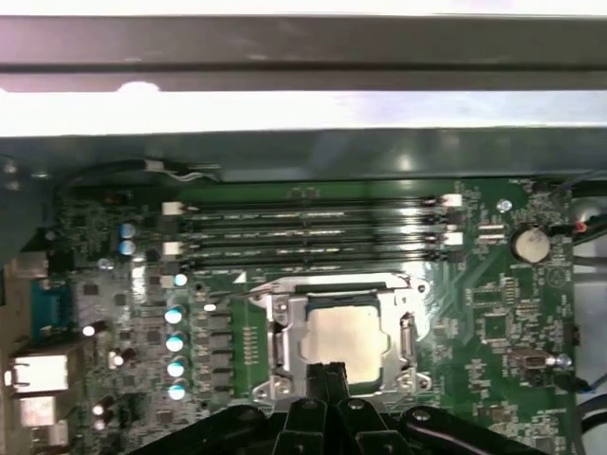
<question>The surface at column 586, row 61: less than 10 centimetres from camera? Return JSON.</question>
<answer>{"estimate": true}</answer>
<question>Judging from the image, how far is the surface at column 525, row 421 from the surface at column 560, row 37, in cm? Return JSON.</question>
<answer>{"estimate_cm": 23.8}</answer>
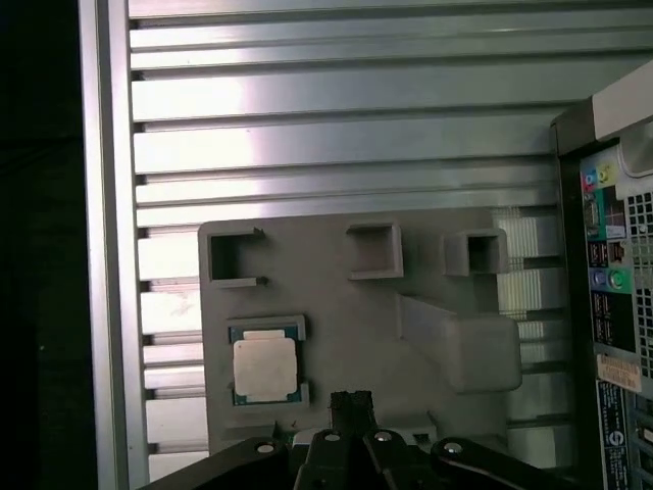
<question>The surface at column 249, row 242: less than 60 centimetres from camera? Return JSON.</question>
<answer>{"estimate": true}</answer>
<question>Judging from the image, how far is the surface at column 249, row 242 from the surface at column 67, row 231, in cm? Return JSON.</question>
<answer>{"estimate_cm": 106.6}</answer>
